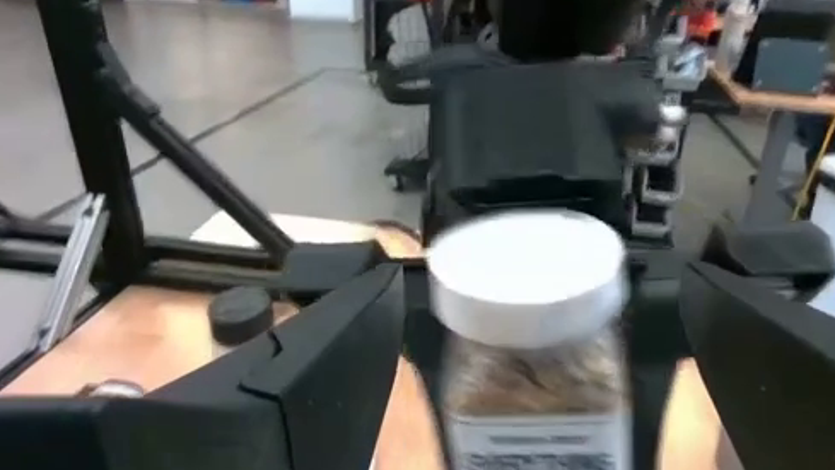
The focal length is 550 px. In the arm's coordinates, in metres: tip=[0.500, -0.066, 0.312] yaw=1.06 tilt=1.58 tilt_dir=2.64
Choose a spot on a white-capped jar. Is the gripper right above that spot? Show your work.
White-capped jar: pixel (525, 265)
Going straight down, the gripper lands at: (534, 337)
Error right in the picture ≈ -0.002 m
Error up in the picture ≈ 0.014 m
Picture right, in the arm's axes = (cos(yaw), sin(yaw)) = (cos(1.06), sin(1.06)) = (0.489, 0.872)
Picture up, in the arm's axes = (-sin(yaw), cos(yaw)) = (-0.872, 0.489)
Move = error right * picture right + error up * picture up = -0.002 * (0.489, 0.872) + 0.014 * (-0.872, 0.489) = (-0.013, 0.005) m
Target = tip + move = (0.500, -0.066) + (-0.013, 0.005) = (0.487, -0.061) m
Length of the move = sqrt((-0.013)^2 + 0.005^2) = 0.014 m
Lined up (within 0.02 m)? 0.014 < 0.02, so yes
